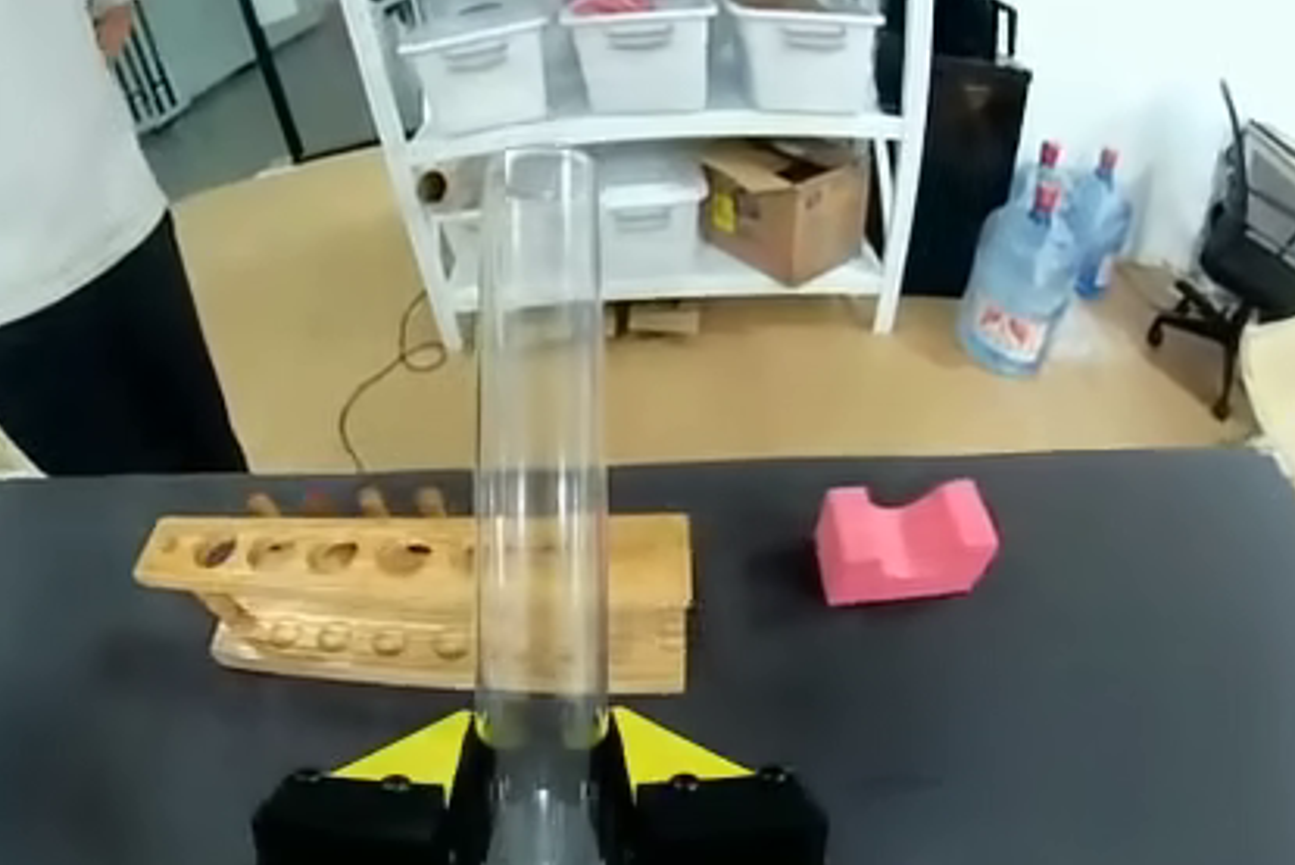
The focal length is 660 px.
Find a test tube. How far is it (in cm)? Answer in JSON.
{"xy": [538, 485], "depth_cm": 10.7}
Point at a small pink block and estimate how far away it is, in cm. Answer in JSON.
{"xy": [928, 548], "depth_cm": 27.6}
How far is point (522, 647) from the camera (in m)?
0.11
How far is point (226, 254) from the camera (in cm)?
243.7
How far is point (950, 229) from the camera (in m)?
1.44
